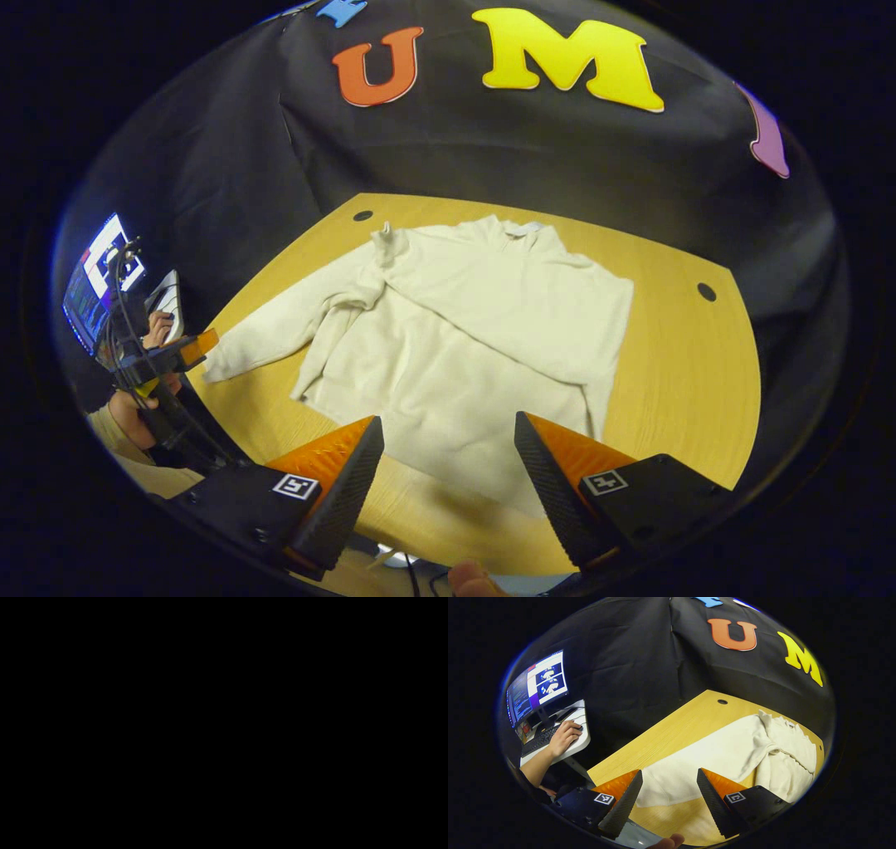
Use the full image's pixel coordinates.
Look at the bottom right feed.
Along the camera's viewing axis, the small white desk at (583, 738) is 31.2 centimetres out.
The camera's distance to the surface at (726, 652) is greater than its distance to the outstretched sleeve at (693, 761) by 18.1 centimetres.
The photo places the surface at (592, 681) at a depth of 58.3 centimetres.
